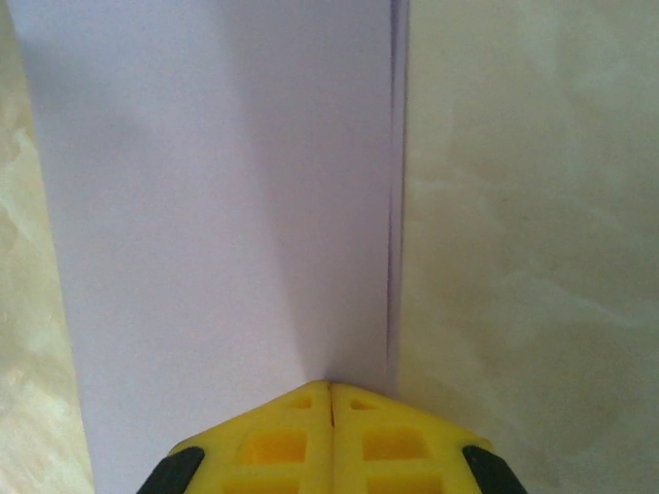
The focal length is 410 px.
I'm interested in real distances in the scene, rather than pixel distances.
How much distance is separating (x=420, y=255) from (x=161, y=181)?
0.208ft

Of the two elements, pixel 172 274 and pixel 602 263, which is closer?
pixel 602 263

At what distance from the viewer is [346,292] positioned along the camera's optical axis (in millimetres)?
83

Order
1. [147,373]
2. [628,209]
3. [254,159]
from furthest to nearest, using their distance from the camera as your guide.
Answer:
[147,373]
[254,159]
[628,209]

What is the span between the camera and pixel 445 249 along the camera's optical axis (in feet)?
0.24

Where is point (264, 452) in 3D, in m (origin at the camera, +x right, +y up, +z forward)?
(-0.012, -0.036, 0.072)

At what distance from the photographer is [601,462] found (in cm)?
7.2

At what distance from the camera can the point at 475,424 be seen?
8.0 cm

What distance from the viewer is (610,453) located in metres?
0.07

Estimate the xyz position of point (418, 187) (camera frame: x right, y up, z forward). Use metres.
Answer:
(0.016, 0.011, 0.073)

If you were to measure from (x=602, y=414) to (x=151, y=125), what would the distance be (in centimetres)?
10.8

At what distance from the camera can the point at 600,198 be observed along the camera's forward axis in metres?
0.06

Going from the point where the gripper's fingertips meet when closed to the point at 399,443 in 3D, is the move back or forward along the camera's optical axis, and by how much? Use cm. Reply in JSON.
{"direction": "back", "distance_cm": 2.2}

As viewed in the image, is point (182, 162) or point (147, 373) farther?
point (147, 373)

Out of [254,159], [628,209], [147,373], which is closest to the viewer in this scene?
[628,209]

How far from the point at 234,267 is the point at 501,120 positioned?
62mm

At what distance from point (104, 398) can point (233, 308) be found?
68 millimetres

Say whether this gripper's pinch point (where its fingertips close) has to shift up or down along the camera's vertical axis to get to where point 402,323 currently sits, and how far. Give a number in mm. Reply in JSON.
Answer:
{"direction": "up", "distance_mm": 21}

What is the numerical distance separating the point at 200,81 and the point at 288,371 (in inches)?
2.63

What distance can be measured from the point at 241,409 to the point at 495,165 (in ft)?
0.27

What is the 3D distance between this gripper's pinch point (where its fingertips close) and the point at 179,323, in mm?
44

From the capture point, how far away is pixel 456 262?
0.07m

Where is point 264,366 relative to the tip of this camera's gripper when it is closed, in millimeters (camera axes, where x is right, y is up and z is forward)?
(-16, 8, 4)

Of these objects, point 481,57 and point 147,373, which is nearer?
point 481,57

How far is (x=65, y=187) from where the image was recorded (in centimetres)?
11.1

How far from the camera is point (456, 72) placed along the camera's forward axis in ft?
0.21

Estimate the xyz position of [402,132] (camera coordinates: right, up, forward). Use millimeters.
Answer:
(13, 21, 71)
